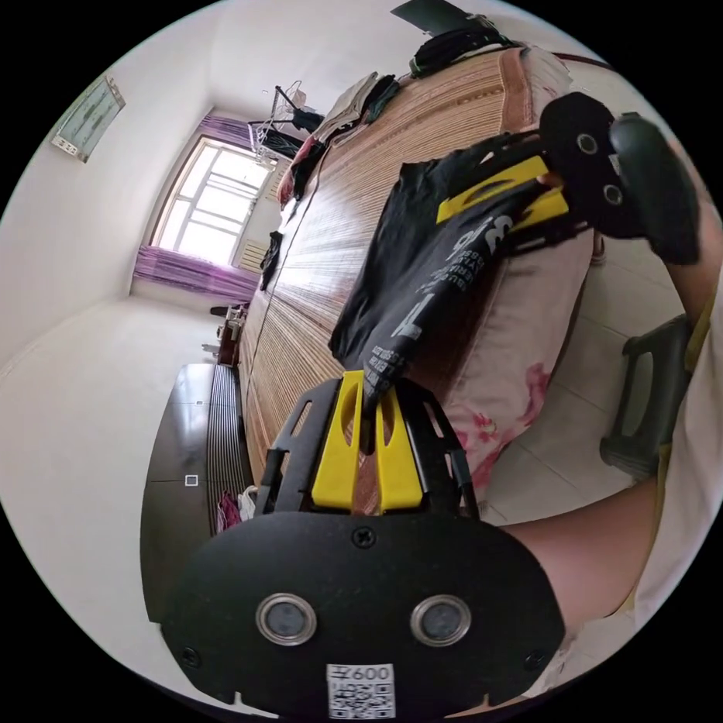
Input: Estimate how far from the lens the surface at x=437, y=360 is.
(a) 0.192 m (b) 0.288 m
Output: (b)
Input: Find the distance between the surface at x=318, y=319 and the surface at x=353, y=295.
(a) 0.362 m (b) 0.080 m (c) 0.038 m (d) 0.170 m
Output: (d)
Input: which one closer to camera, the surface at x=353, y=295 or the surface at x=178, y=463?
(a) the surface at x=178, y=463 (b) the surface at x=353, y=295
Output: (b)
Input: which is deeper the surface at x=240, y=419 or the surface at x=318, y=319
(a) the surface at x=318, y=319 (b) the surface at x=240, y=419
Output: (b)
